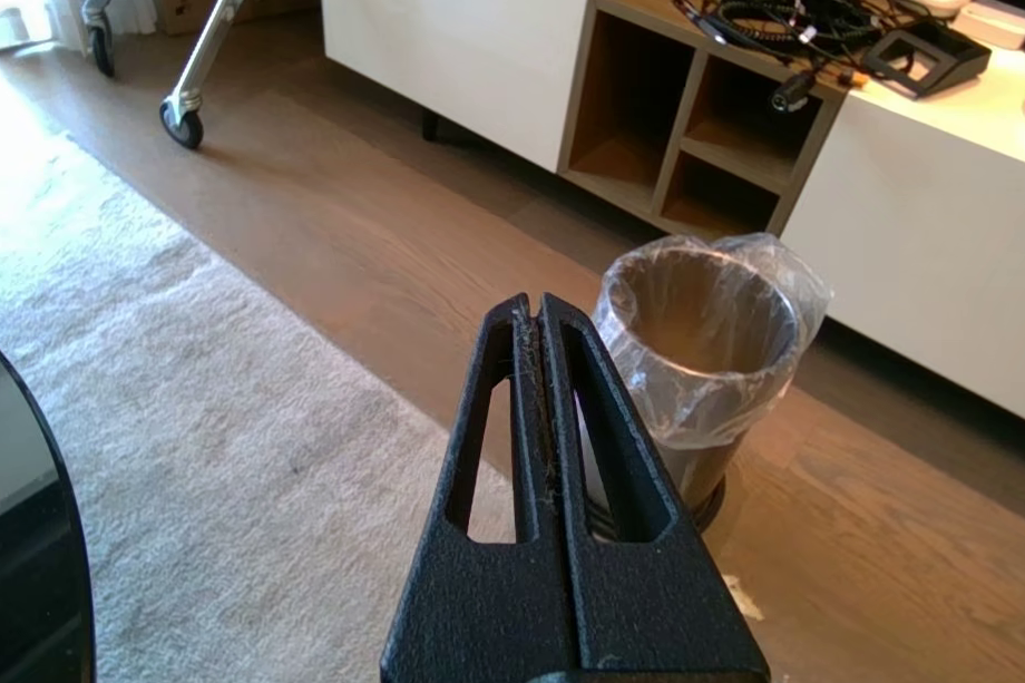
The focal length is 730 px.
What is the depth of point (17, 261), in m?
1.173
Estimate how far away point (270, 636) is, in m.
0.793
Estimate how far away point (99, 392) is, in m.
1.005
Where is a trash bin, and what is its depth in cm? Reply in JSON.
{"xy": [711, 306], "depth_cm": 83.1}
